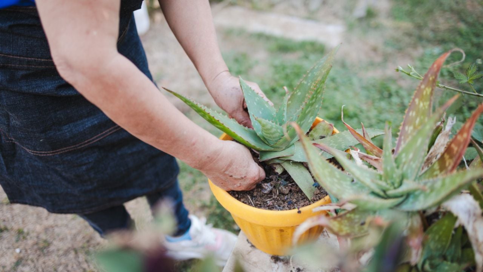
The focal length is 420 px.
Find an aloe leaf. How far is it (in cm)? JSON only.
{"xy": [226, 125], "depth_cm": 72.2}
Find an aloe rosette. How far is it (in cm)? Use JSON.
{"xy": [279, 129], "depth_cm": 70.0}
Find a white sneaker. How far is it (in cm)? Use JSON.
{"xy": [203, 243], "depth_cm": 106.5}
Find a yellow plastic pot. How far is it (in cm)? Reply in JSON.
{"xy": [270, 221], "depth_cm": 66.9}
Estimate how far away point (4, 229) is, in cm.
120.9
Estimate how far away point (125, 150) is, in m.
0.859
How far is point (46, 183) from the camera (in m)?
0.843
